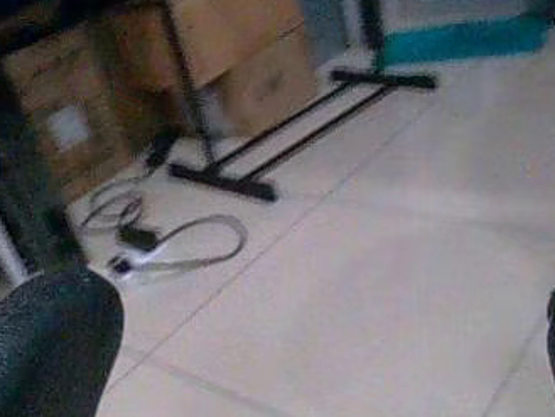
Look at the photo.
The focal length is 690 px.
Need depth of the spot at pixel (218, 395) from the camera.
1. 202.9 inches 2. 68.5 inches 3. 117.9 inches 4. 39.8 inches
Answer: 4
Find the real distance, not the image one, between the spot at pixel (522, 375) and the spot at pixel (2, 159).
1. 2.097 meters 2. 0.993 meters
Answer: 2
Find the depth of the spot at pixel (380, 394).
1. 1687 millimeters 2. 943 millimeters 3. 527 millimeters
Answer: 2
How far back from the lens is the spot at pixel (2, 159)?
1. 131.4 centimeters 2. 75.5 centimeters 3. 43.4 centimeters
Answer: 1
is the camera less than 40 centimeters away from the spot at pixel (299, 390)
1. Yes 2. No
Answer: 2
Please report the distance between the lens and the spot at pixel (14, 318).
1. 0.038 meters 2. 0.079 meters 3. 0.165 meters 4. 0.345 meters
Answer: 2
